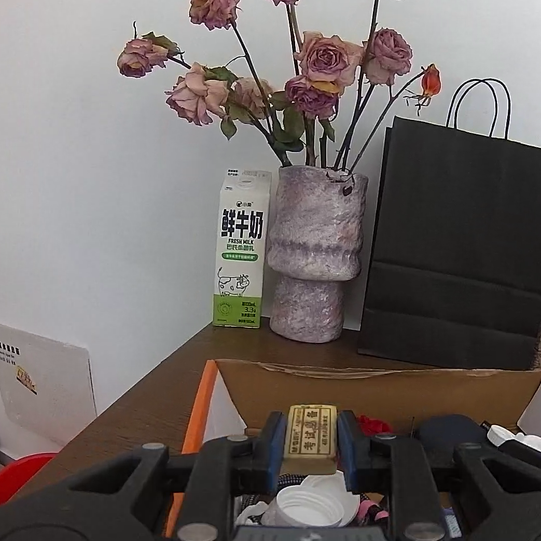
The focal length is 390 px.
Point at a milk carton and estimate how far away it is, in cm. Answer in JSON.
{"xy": [240, 248], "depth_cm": 54.0}
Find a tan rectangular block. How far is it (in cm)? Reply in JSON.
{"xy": [311, 434], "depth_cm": 13.8}
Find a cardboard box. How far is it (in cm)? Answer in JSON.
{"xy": [378, 388], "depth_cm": 32.2}
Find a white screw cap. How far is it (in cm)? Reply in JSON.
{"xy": [308, 504], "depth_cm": 21.0}
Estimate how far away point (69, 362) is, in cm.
78.4
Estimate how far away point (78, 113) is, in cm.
60.2
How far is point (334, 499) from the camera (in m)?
0.219
